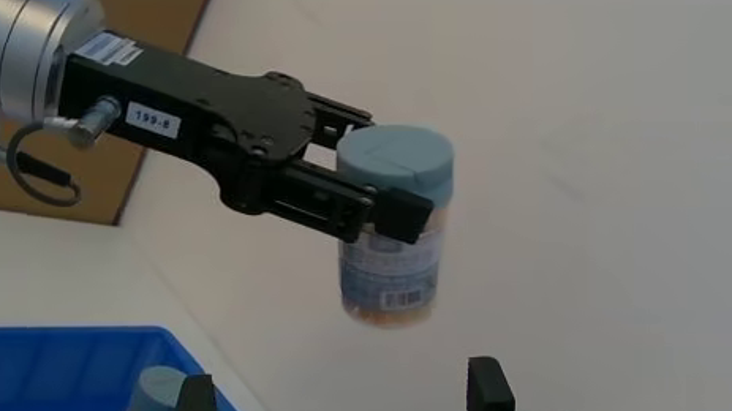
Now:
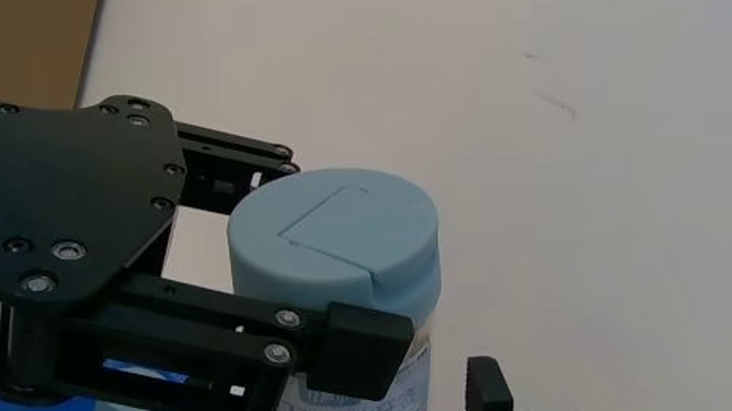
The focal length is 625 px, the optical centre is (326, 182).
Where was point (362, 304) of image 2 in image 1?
moved
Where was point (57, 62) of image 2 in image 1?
hidden
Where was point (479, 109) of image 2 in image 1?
[496, 183]
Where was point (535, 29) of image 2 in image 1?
[549, 120]
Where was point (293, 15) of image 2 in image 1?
[347, 87]
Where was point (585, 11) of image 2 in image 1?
[592, 110]
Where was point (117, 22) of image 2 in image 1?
hidden
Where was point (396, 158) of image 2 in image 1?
hidden
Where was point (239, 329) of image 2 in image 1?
moved
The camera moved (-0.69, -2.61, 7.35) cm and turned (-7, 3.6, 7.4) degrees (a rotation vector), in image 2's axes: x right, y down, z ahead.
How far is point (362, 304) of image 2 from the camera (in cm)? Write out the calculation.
Match in image 1: it moved, so can't triangulate
Depth by eye ≈ 11.8 cm
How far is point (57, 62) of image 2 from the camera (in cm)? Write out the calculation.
Match in image 1: hidden, so can't triangulate
Depth by eye ≈ 76.8 cm
